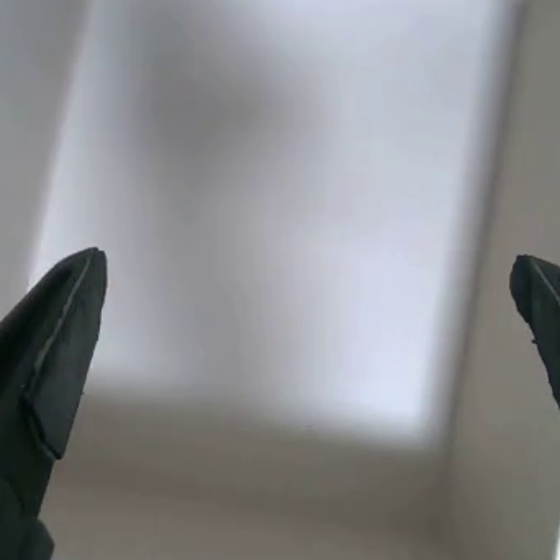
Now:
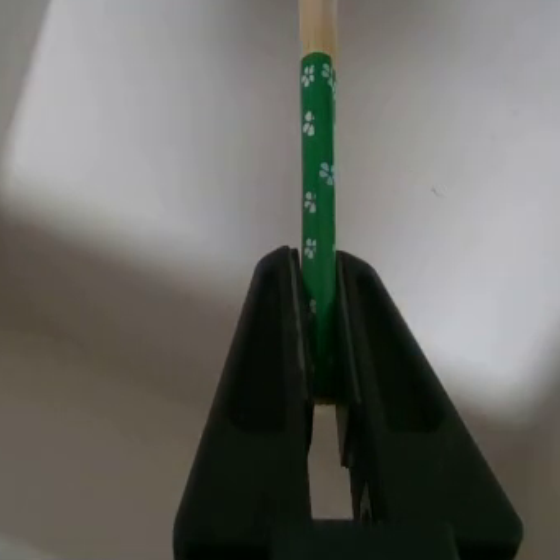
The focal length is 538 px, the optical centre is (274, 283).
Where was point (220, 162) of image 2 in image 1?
[171, 319]
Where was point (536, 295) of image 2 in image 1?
[410, 356]
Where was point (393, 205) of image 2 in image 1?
[295, 319]
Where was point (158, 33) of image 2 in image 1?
[114, 247]
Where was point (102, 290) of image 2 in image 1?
[100, 435]
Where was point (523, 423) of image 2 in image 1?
[437, 454]
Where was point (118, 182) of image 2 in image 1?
[102, 350]
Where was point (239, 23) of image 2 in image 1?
[166, 230]
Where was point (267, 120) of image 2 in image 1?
[197, 284]
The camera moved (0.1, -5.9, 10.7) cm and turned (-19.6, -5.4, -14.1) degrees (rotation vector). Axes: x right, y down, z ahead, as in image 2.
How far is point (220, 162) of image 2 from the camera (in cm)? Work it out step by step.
Match in image 1: (171, 319)
Lens distortion: small
With the camera's turn undone = (171, 319) rotated by (19.6, 5.4, 14.1) degrees = (237, 112)
Disparity in y = 112 - 162 = -50 px
Pixels from centre = 112 - 283 = -171 px
Depth = (focal length · move down - pixels from centre · move ahead) / disparity = (538 · (-5.9) - (-171) · 10.7) / (-50) = (-3174.2 - (-1829.7)) / (-50) = -1344.5 / (-50) = 26.9 cm
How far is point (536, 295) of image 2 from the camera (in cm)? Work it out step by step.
Match in image 1: (410, 356)
Lens distortion: small
With the camera's turn undone = (410, 356) rotated by (19.6, 5.4, 14.1) degrees = (466, 210)
Disparity in y = 210 - 295 = -85 px
Pixels from centre = 210 - 283 = -73 px
Depth = (focal length · move down - pixels from centre · move ahead) / disparity = (538 · (-5.9) - (-73) · 10.7) / (-85) = (-3174.2 - (-781.1)) / (-85) = -2393.1 / (-85) = 28.2 cm
